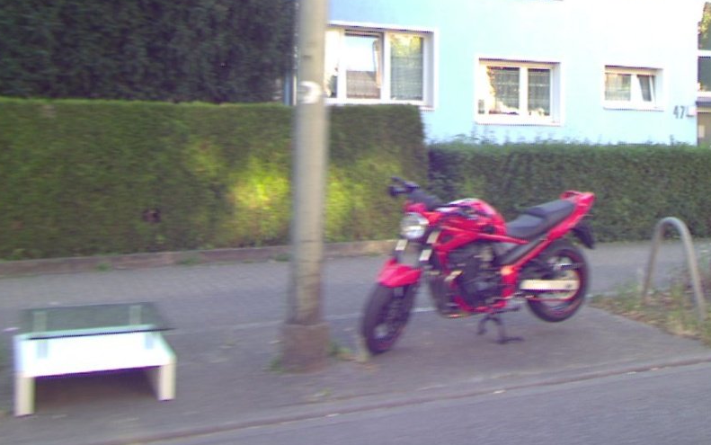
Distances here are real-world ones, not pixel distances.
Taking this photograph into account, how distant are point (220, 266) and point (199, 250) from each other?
27.7 inches

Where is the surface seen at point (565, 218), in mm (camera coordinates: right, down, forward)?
(1616, -35, 6741)

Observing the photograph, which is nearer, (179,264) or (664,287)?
(664,287)

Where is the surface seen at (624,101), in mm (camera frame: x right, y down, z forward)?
(6397, -2767, 20519)

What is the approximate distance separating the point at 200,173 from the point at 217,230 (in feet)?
2.08

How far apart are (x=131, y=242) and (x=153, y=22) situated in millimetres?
2739

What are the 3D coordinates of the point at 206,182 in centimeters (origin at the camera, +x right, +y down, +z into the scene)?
(-165, -44, 1002)

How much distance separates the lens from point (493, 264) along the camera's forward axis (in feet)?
21.6

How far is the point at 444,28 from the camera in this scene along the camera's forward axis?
18534 millimetres

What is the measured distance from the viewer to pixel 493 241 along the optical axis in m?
6.37

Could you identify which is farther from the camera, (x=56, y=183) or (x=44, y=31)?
(x=44, y=31)

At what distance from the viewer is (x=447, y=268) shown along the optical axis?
6.49 meters

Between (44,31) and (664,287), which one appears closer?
(664,287)

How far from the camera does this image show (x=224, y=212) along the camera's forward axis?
10.2 m

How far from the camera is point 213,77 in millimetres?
11788

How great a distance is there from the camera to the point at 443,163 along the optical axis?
437 inches

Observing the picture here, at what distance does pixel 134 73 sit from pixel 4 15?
160 centimetres

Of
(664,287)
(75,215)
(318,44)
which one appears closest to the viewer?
(318,44)

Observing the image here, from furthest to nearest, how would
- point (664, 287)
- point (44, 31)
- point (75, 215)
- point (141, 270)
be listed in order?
1. point (44, 31)
2. point (75, 215)
3. point (141, 270)
4. point (664, 287)

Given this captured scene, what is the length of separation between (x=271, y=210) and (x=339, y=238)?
33.7 inches

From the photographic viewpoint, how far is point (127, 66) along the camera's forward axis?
1098 cm

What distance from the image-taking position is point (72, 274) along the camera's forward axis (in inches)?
352

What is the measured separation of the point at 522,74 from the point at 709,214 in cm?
774
